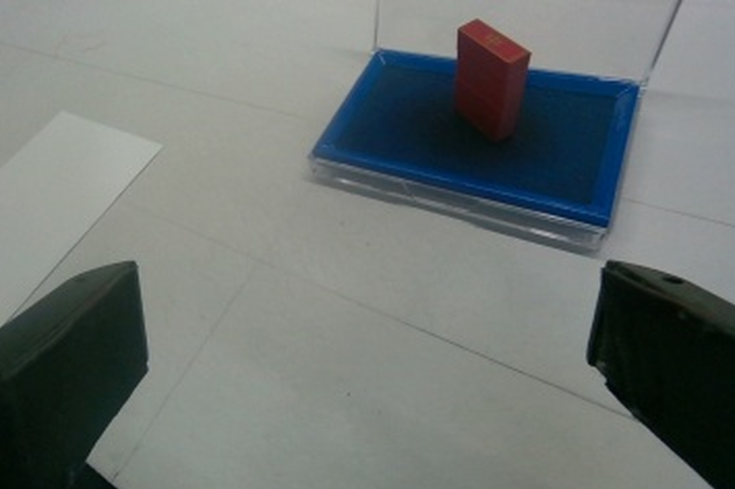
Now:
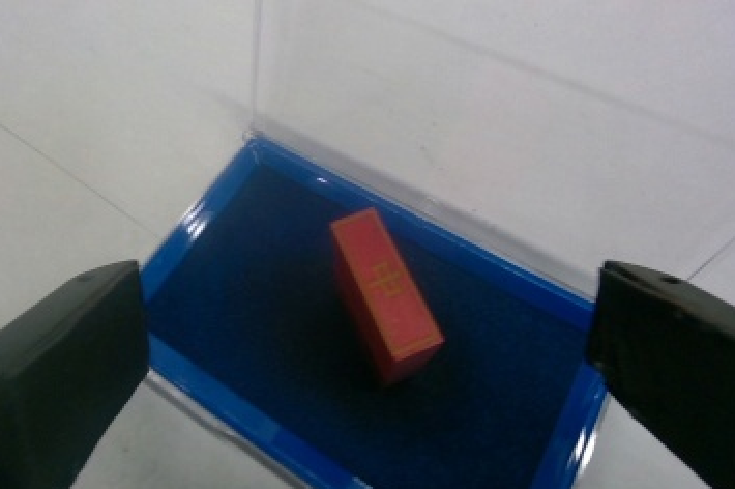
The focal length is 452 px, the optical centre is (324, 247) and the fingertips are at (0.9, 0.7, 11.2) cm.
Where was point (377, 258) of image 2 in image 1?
[487, 33]
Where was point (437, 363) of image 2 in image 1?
[525, 124]
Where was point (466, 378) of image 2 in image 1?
[544, 130]
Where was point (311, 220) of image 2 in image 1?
[426, 82]
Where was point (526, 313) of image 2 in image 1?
[571, 96]
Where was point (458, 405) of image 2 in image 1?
[544, 142]
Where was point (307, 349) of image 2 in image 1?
[443, 136]
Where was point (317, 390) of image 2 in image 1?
[457, 152]
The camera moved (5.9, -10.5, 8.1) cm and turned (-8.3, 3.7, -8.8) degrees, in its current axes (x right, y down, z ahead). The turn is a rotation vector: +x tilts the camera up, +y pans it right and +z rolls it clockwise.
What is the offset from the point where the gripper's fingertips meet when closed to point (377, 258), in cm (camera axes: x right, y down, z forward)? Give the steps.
In image 1: (487, 33)
Lens distortion: small
With the camera's turn undone = (487, 33) rotated by (8.3, -3.7, 8.8) degrees = (504, -19)
Parallax in y = -19 − 258 = -277 px
Pixels from centre = -19 − 247 = -266 px
Depth = (focal length × move down − pixels from centre × move ahead) ÷ parallax = (452 × (-10.5) − (-266) × 8.1) ÷ (-277) = (-4746 − (-2154.6)) ÷ (-277) = -2591.4 ÷ (-277) = 9.4 cm
Right of the camera = (x − centre x) × depth ÷ focal length = (377 − 324) × 9.4 ÷ 452 = 1.1 cm
Down from the camera = (y − centre y) × depth ÷ focal length = (258 − 247) × 9.4 ÷ 452 = 0.2 cm
From the fingertips = (right, down, depth) − fingertips = (1.1, 0.2, 9.4) − (0.9, 0.7, 11.2) = (0.2, -0.5, -1.8) cm
Would closing now pinch that exact spot? yes
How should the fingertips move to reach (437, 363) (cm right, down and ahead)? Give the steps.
In image 1: (525, 124)
Lens distortion: small
With the camera's turn undone = (525, 124) rotated by (8.3, -3.7, 8.8) degrees = (521, 87)
Parallax in y = 87 − 363 = -276 px
Pixels from centre = 87 − 247 = -160 px
Depth = (focal length × move down − pixels from centre × move ahead) ÷ parallax = (452 × (-10.5) − (-160) × 8.1) ÷ (-276) = (-4746 − (-1296)) ÷ (-276) = -3450 ÷ (-276) = 12.5 cm
Right of the camera = (x − centre x) × depth ÷ focal length = (437 − 324) × 12.5 ÷ 452 = 3.1 cm
Down from the camera = (y − centre y) × depth ÷ focal length = (363 − 247) × 12.5 ÷ 452 = 3.2 cm
From the fingertips = (right, down, depth) − fingertips = (3.1, 3.2, 12.5) − (0.9, 0.7, 11.2) = (2.2, 2.5, 1.3) cm
Would closing now pinch that exact spot? no
